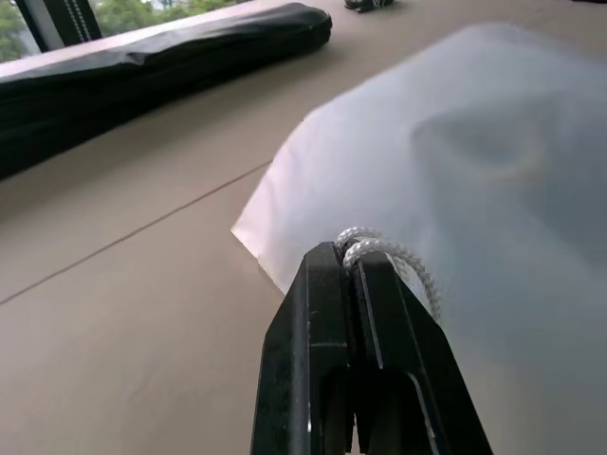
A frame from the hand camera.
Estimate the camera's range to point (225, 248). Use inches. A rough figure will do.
approx. 8 inches
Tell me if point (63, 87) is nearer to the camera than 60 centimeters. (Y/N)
Y
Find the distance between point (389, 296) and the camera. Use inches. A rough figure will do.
approx. 3 inches
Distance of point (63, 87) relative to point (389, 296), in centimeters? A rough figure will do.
approx. 31 centimeters
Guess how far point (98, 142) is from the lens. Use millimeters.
approx. 296 millimeters
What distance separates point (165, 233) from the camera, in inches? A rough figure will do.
approx. 8 inches
